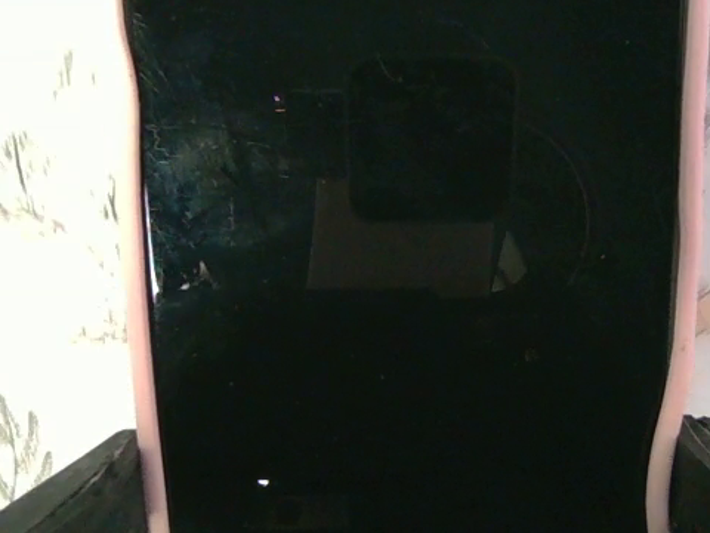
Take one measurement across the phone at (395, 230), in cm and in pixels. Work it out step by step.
Real size ~ 6.8 cm
Edge pixels: (147, 230), (697, 230)
Size in the image = 697 - 147 = 550 px
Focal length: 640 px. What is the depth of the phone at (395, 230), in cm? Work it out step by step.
Distance = focal length * real size / size in the image = 640 * 6.8 / 550 = 7.9 cm
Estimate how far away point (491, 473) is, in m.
0.083
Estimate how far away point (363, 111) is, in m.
0.076
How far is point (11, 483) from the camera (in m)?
0.133
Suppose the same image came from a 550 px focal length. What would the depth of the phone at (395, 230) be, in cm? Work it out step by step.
Distance = focal length * real size / size in the image = 550 * 6.8 / 550 = 6.8 cm
